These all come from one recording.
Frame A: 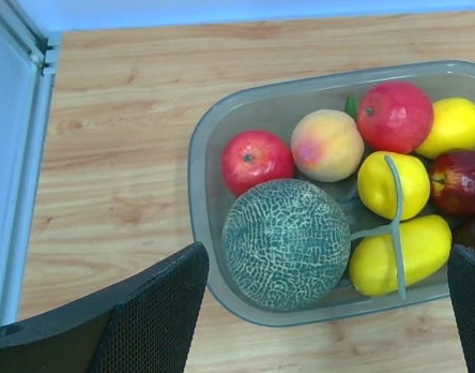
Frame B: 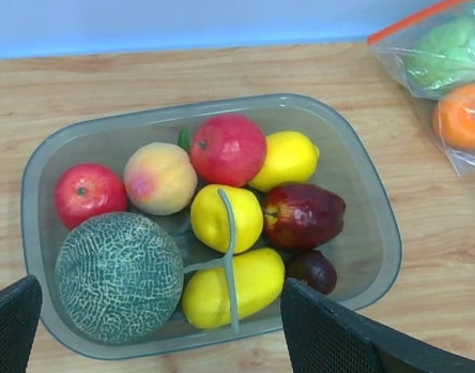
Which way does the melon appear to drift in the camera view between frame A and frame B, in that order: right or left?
left
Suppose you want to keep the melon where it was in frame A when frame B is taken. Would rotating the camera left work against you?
no
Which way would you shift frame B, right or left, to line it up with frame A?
right
